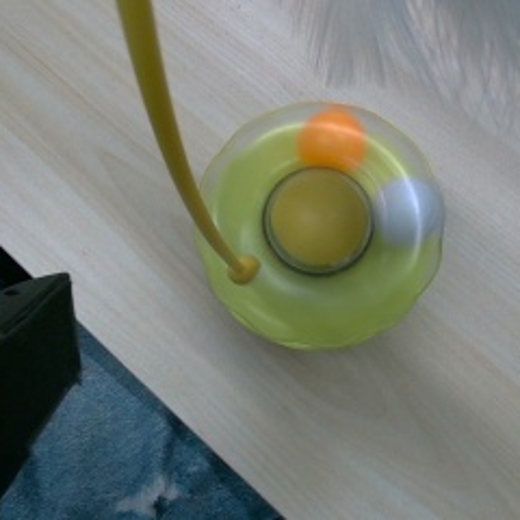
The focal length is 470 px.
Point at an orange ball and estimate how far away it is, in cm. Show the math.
Location: (332, 137)
Edge pixels: (297, 137), (365, 137)
Apparent size = 365 - 297 = 68 px
Physical size ≈ 2.3 cm
Depth = focal length * physical size / apparent size = 470 * 2.3 / 68 = 15.9 cm
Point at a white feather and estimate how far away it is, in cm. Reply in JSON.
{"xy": [497, 44], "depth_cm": 21.6}
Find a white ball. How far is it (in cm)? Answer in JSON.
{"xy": [410, 209], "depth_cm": 15.6}
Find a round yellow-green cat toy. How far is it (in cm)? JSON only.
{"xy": [321, 250], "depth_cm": 15.6}
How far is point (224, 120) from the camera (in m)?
0.221
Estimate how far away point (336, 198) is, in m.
0.157
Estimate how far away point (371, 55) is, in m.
0.220
